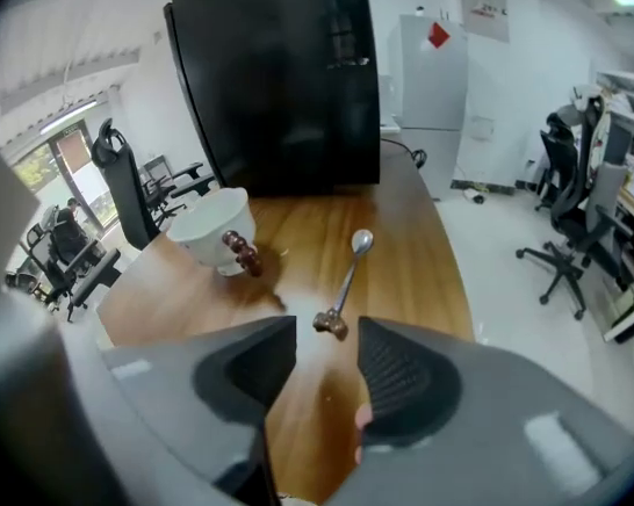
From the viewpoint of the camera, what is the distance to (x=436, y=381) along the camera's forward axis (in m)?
0.04

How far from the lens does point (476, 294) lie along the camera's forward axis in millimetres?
778

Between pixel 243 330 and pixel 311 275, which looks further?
pixel 311 275

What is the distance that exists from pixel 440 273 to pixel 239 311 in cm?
22.0

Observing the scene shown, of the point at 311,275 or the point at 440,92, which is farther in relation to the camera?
the point at 440,92

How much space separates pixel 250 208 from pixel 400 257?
0.963 ft

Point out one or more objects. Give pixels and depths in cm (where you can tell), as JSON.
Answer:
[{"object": "cup", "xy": [214, 228]}, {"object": "spoon", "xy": [347, 275], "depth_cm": 18.8}]

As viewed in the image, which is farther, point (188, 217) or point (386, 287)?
point (188, 217)

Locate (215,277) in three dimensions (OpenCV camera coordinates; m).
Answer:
(-0.137, 0.036, 0.221)

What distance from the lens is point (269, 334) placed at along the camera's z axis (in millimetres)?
80

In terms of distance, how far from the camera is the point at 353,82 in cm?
17.1

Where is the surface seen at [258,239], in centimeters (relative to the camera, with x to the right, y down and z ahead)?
(-9.0, -2.0, 26.1)

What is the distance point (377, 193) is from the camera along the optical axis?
0.29 m

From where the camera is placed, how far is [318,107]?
0.21m

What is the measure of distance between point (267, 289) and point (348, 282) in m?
0.09

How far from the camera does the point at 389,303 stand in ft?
0.51

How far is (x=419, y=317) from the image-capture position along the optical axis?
0.460 ft

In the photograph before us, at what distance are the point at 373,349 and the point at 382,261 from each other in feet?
0.40
